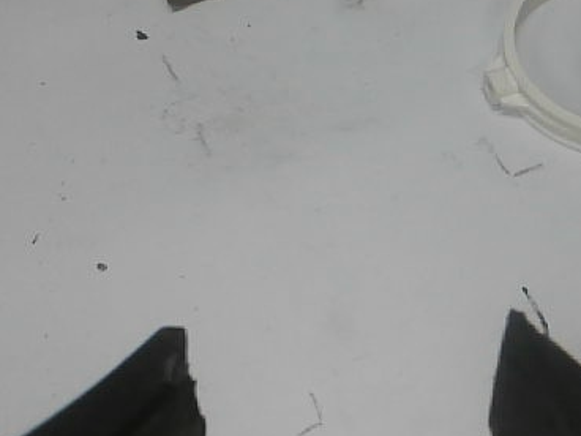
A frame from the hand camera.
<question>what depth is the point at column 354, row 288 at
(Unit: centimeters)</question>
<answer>Its depth is about 37.0 centimeters.</answer>
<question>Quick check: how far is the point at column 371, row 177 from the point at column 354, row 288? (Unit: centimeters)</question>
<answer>Roughly 6.2 centimeters.</answer>
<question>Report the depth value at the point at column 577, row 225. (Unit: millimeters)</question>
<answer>It's about 373 millimeters away.</answer>
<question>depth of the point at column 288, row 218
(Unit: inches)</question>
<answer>15.4 inches.</answer>
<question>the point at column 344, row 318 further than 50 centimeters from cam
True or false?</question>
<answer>False.</answer>
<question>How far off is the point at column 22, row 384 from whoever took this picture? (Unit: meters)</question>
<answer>It's 0.365 meters away.</answer>
